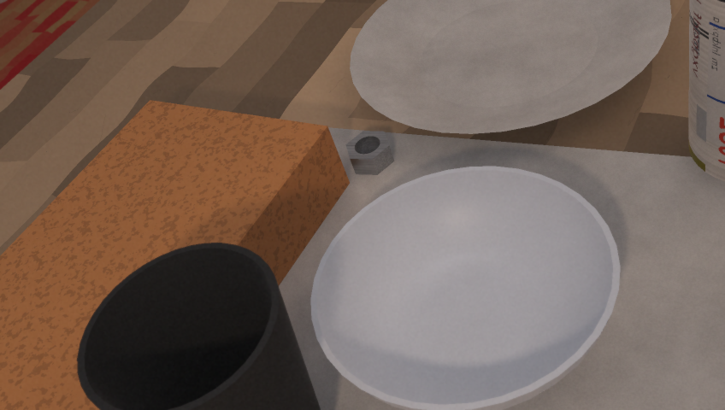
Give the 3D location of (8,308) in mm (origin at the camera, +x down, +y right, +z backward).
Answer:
(55, -189, -430)

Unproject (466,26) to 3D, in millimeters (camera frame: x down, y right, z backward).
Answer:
(-128, 75, -581)

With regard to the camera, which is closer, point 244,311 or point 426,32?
point 244,311

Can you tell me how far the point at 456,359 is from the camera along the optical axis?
0.384 metres

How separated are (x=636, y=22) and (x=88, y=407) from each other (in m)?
0.394

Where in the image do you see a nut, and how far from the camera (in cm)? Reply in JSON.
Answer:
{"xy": [369, 153], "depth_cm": 49.4}

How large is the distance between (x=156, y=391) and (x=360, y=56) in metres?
0.295

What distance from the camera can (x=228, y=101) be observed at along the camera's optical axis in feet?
1.984

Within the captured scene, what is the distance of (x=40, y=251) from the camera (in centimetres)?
45.7

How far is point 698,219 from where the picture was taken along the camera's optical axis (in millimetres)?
408

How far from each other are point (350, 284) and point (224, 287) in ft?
0.268

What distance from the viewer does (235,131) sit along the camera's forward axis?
488 mm

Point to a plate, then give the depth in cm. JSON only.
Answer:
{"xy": [501, 59], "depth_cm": 54.2}

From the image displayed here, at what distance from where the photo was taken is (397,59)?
56.6 centimetres

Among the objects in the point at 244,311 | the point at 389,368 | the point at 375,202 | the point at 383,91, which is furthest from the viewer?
the point at 383,91

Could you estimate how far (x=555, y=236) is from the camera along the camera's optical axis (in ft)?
1.315

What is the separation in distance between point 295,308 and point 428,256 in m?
0.078

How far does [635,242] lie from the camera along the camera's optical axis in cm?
40.9

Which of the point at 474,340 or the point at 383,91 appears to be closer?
the point at 474,340
